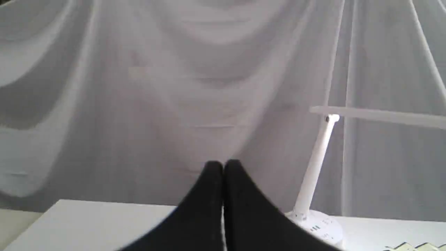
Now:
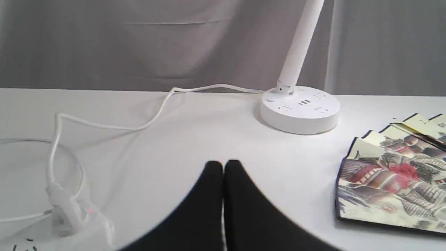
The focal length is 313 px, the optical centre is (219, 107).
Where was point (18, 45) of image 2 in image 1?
[79, 140]
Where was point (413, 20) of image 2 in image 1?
[418, 134]
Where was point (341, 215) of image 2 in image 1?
out of view
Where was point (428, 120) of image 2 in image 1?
[414, 249]
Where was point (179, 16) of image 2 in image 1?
[214, 120]
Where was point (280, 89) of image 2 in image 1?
[295, 215]
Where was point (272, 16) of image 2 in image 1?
[293, 124]
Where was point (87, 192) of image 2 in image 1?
out of view
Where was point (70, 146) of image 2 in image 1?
out of view
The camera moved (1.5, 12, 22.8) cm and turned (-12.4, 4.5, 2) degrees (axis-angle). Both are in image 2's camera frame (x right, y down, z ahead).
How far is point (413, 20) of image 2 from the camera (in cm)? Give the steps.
Match in image 1: (418, 134)
Lens distortion: small
Corrected for the turn = (418, 134) rotated by (12.4, -4.5, -2) degrees = (386, 60)
Shift in y = 60 - 20 = 40 px
Pixels from centre = 60 - 107 = -47 px
Depth = (focal length * move down - pixels from centre * move ahead) / shift = (313 * 12 - (-47) * 22.8) / 40 = (3756 - (-1071.6)) / 40 = 4827.6 / 40 = 120.7 cm
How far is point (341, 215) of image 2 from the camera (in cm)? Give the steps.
Match in image 1: out of view, so can't triangulate
Depth: about 36.3 cm
